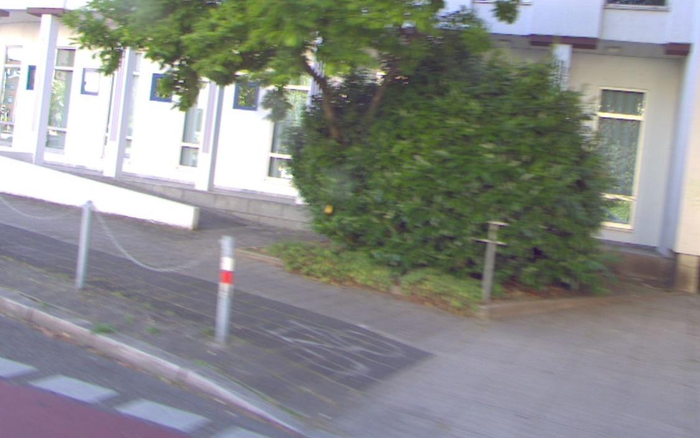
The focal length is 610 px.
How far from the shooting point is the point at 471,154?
709 cm

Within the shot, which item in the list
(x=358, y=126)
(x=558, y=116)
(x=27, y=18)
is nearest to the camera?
(x=558, y=116)

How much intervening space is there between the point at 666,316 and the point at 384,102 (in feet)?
14.8

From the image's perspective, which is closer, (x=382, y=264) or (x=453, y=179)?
(x=453, y=179)

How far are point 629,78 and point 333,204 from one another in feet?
23.3

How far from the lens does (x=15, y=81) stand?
18.3m

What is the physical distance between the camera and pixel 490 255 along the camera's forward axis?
709cm

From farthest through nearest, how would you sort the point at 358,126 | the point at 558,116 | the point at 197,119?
1. the point at 197,119
2. the point at 358,126
3. the point at 558,116

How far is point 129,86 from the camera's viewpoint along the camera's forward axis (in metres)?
14.3

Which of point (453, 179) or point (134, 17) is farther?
point (134, 17)

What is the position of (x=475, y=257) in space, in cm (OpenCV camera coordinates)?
(151, 45, 729)

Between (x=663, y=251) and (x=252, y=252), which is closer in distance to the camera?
(x=252, y=252)

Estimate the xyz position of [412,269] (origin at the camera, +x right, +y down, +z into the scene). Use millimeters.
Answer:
(801, 613, 7714)

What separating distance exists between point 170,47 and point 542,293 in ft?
18.2

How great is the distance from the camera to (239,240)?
1069cm

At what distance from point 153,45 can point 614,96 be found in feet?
29.0

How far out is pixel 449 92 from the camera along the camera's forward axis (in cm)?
745

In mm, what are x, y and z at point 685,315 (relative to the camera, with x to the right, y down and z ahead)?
(4387, 1222, 7695)

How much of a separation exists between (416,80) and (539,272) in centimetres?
276

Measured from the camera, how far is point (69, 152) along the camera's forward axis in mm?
16728

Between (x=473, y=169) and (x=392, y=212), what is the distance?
127 centimetres

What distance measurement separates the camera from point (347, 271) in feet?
26.0

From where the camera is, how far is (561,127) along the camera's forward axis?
707 centimetres
